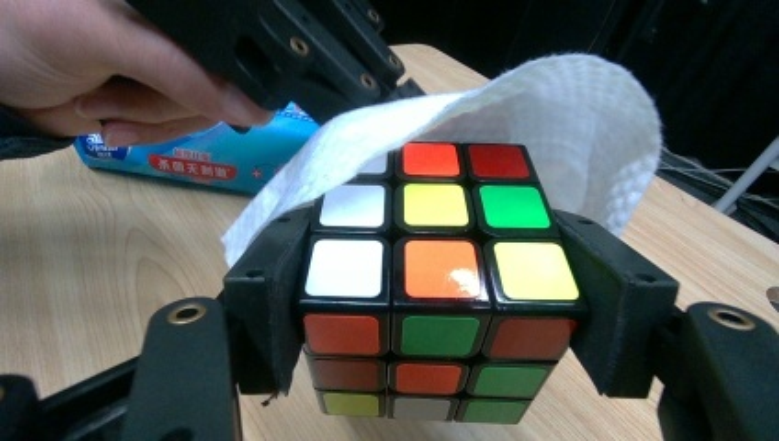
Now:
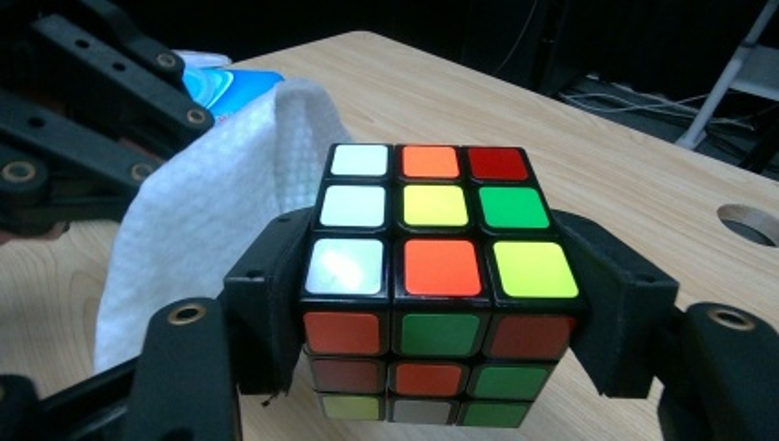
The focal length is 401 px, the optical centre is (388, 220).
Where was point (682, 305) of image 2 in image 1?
hidden
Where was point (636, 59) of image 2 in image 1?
[678, 121]
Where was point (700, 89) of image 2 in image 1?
[739, 162]
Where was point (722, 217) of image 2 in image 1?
[772, 300]
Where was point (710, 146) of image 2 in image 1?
[738, 220]
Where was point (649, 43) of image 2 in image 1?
[694, 107]
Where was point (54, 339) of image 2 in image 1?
[107, 291]
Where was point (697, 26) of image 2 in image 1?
[746, 99]
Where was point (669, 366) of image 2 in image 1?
on the gripper
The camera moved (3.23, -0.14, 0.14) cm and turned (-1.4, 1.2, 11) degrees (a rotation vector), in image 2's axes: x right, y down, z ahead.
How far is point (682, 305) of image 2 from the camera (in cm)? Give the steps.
Same point in image 1: hidden, so can't triangulate
Estimated depth ≈ 24.7 cm
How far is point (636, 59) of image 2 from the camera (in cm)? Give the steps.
Same point in image 1: (678, 121)
Lens distortion: small
Without the rotation = (678, 121) rotated by (1.4, -1.2, -11) degrees = (643, 60)
Disparity in x = 643 - 636 = 7 px, too small to triangulate
Estimated depth ≈ 186.0 cm
